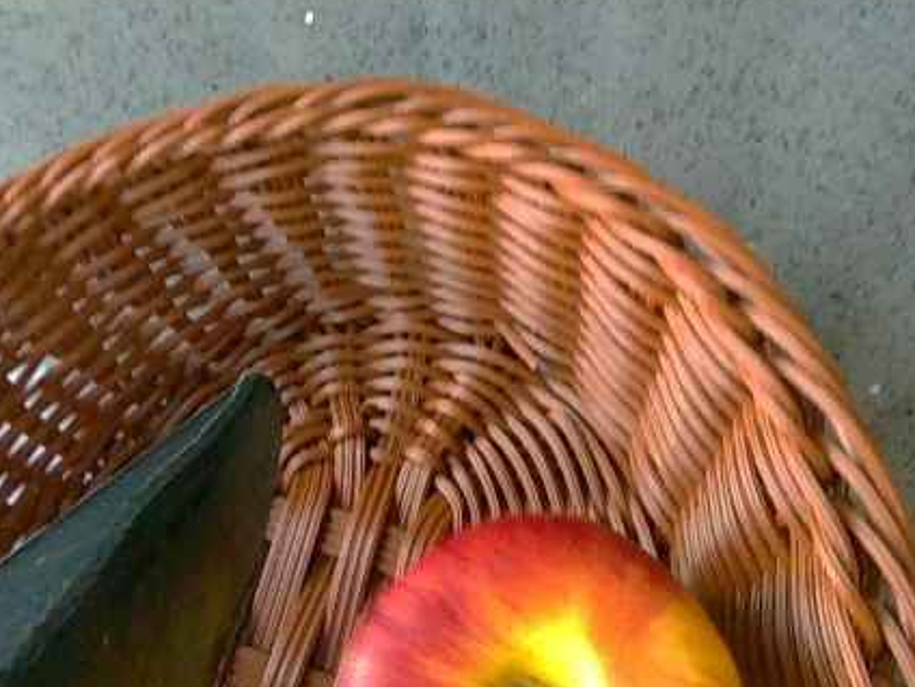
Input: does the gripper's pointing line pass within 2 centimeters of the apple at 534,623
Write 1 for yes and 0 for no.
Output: 0
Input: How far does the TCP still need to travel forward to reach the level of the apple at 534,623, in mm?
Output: Roughly 8 millimeters.
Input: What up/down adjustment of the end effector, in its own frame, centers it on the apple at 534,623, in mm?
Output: 52 millimeters down.
